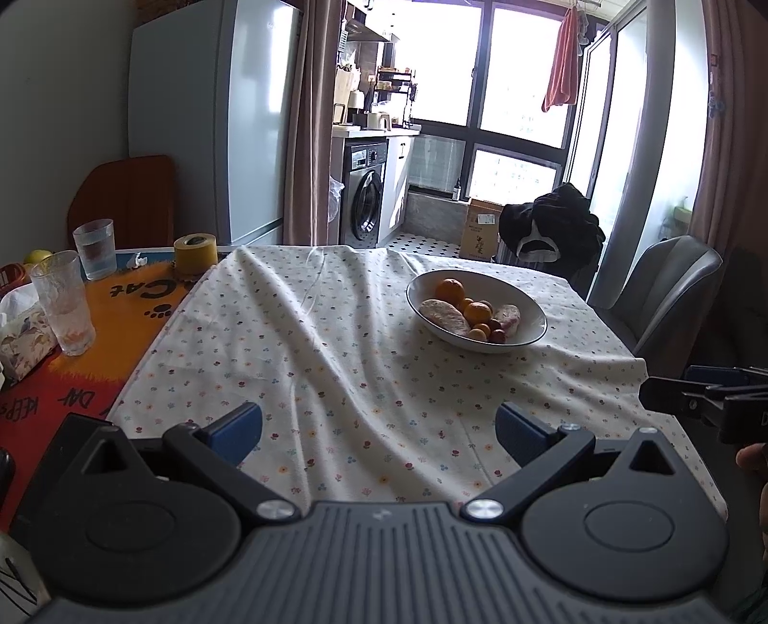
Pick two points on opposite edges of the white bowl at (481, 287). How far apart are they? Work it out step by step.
Physical size ≈ 20.4 cm
Edge pixels: (406, 291), (545, 333)
Apparent size = sqrt((545 - 406)^2 + (333 - 291)^2) = 145 px
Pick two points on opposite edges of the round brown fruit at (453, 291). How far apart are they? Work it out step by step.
Physical size ≈ 4.4 cm
Edge pixels: (437, 285), (464, 296)
Apparent size = sqrt((464 - 437)^2 + (296 - 285)^2) = 29 px
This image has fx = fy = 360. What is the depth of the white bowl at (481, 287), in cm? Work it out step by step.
Distance = focal length * physical size / apparent size = 360 * 20.4 / 145 = 50.6 cm
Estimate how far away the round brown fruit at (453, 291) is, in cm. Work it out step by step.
Distance = focal length * physical size / apparent size = 360 * 4.4 / 29 = 54.6 cm
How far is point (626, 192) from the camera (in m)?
1.12
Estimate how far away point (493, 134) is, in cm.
250.1
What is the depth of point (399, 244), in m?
2.76
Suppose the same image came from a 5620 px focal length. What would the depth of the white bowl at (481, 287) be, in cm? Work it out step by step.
Distance = focal length * physical size / apparent size = 5620 * 20.4 / 145 = 790.7 cm
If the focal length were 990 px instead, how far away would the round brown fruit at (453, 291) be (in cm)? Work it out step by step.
Distance = focal length * physical size / apparent size = 990 * 4.4 / 29 = 150.2 cm
